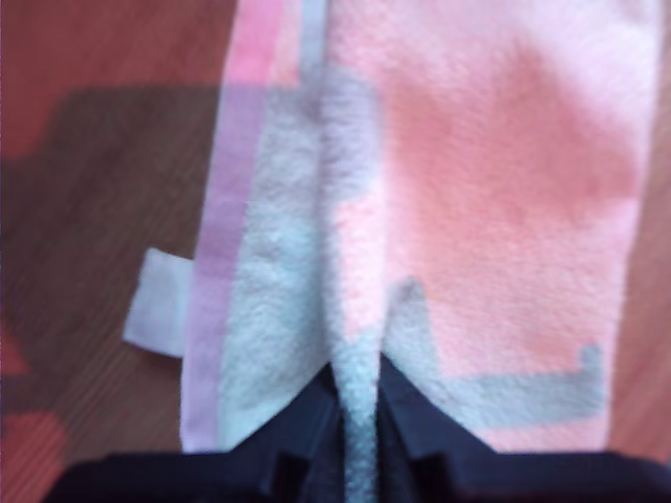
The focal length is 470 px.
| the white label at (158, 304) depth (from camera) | 14.9 centimeters |
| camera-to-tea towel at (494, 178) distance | 15.6 centimeters |
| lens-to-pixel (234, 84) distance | 15.4 centimeters |
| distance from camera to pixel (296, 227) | 15.1 centimeters |
